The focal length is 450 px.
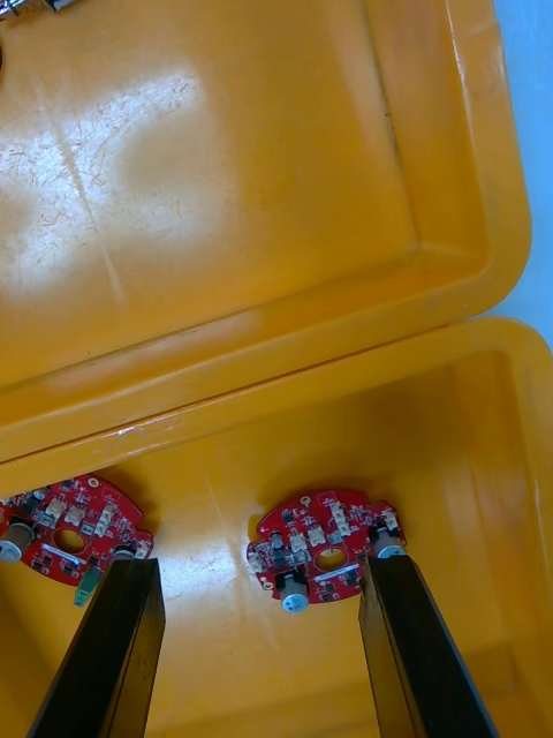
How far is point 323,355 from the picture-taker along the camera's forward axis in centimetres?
17.6

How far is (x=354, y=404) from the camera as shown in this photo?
0.251 m

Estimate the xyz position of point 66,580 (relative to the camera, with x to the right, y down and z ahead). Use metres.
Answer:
(-0.124, 0.138, 0.278)

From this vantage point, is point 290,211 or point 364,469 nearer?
point 290,211

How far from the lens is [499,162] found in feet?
0.512

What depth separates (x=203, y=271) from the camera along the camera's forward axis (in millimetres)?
230

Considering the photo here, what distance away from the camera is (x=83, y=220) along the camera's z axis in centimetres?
22.3

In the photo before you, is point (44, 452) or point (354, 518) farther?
point (354, 518)

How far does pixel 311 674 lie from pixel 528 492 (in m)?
0.206

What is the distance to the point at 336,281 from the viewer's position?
229 mm

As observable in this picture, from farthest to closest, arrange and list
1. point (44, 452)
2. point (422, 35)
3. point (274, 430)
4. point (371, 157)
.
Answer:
point (274, 430) → point (371, 157) → point (44, 452) → point (422, 35)

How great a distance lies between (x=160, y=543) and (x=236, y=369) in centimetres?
15.5

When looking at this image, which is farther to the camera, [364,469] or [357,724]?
[357,724]

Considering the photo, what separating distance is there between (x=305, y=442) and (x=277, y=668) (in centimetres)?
16.8

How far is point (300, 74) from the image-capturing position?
206mm

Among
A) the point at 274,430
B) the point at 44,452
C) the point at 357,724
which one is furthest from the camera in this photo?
the point at 357,724

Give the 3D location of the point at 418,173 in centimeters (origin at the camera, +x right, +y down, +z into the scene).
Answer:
(6.9, -8.3, 20.3)

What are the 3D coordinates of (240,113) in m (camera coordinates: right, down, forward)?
(-0.012, -0.114, 0.210)

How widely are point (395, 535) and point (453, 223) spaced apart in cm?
16.9

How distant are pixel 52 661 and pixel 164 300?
0.260m

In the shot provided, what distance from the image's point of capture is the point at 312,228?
225mm

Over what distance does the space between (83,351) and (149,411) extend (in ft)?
0.268

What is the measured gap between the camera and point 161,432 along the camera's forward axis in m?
0.184
